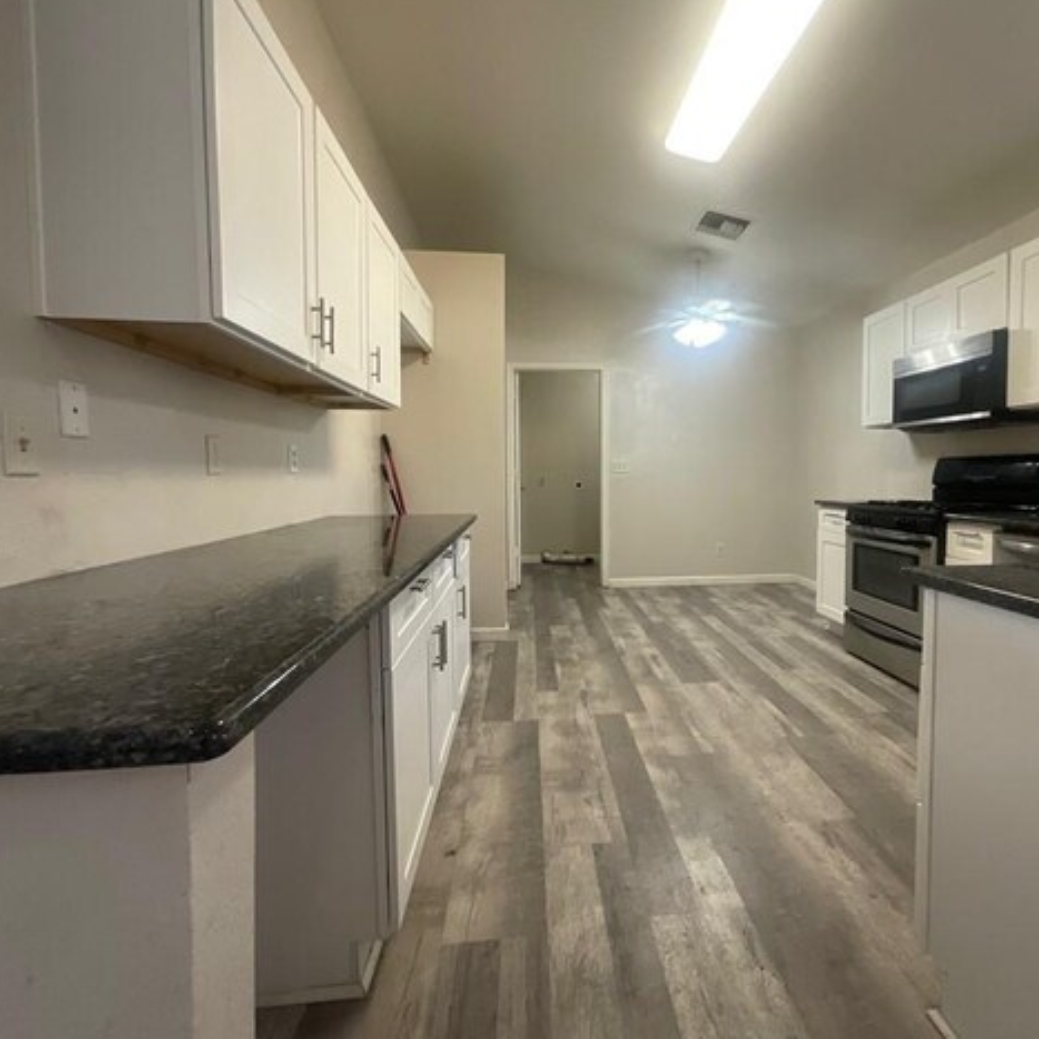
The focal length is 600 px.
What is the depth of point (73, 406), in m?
1.191
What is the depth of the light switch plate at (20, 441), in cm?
107.3
